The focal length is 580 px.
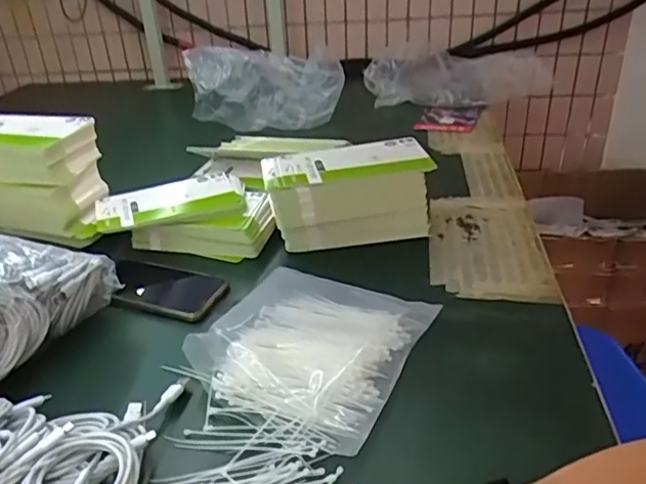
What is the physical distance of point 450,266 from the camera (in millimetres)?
656

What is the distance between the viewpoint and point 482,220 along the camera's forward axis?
0.738m

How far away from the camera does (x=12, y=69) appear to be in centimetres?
133.7

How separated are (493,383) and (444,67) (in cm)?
66.9

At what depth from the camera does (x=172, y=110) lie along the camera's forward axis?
1244 mm

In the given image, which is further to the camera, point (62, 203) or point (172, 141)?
point (172, 141)

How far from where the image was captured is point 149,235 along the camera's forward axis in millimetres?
721

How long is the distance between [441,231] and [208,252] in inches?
11.35

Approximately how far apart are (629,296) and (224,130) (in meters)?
0.843

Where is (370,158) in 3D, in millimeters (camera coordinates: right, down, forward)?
(55, -100, 690)

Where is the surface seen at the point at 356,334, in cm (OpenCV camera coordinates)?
(3.2, 8.8, 55.4)

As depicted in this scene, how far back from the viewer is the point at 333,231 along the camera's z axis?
2.241 ft

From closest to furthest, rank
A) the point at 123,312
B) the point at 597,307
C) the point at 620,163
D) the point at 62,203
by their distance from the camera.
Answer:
the point at 123,312, the point at 62,203, the point at 597,307, the point at 620,163

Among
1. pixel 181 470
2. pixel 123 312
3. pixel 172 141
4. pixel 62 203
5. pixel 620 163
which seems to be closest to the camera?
pixel 181 470

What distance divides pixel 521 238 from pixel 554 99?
0.551 m

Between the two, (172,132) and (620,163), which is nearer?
(172,132)

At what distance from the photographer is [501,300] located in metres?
0.609

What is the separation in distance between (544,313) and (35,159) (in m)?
0.569

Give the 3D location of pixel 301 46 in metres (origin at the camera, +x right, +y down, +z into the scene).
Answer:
(-0.050, -0.453, 1.339)

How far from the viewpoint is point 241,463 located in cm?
44.9

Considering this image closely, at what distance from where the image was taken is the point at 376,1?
1280 mm

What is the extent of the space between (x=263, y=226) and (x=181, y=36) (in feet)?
2.383

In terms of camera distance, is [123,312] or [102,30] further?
[102,30]
